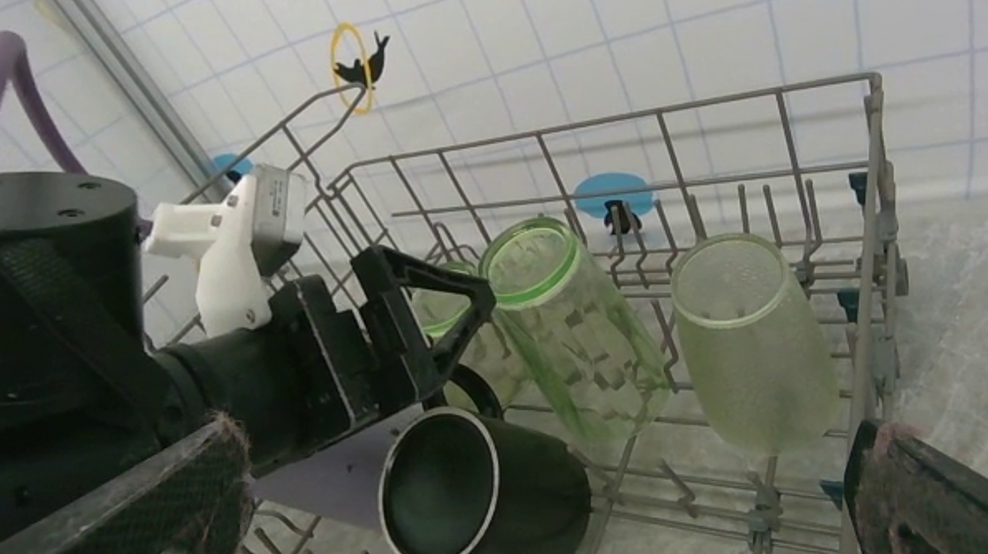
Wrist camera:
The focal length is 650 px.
> Treated as a south-up map, would the green tumbler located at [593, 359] lie to the north of the black mug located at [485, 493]?
No
> If a level laser beam moves downward across the image from its top, which of the green tumbler or the black mug does it cross first?
The green tumbler
